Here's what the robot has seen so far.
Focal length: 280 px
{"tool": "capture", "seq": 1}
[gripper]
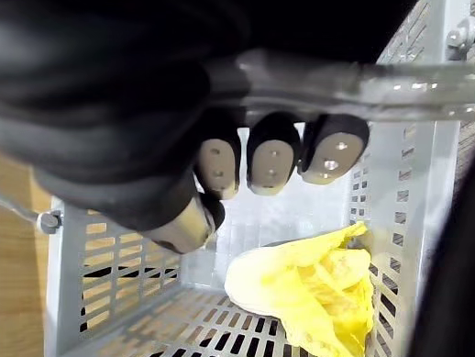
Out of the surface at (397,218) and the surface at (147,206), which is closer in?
surface at (147,206)
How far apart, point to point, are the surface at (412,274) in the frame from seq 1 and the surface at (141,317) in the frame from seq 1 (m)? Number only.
0.243
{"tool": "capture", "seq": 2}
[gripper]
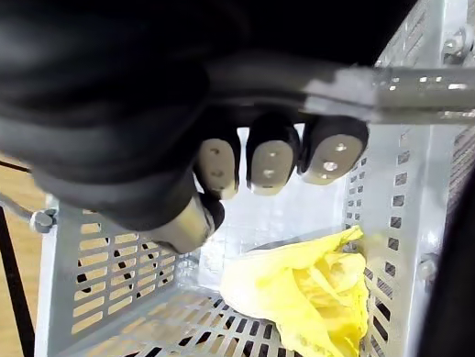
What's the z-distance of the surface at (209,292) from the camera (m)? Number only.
0.346
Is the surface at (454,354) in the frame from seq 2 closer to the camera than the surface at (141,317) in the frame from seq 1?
Yes.
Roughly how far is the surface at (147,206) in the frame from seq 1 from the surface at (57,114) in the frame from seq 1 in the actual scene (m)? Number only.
0.029
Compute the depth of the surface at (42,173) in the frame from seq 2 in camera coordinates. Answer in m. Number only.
0.059
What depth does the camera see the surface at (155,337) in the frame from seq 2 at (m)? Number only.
0.244
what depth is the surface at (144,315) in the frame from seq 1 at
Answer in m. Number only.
0.274
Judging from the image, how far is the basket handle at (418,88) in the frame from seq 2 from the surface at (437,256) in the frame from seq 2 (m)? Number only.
0.087
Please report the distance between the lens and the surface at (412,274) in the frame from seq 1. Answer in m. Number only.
0.161
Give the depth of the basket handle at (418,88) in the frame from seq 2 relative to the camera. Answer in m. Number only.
0.068
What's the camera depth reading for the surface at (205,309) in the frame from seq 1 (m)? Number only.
0.300
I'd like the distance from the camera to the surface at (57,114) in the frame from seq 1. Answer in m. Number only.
0.047
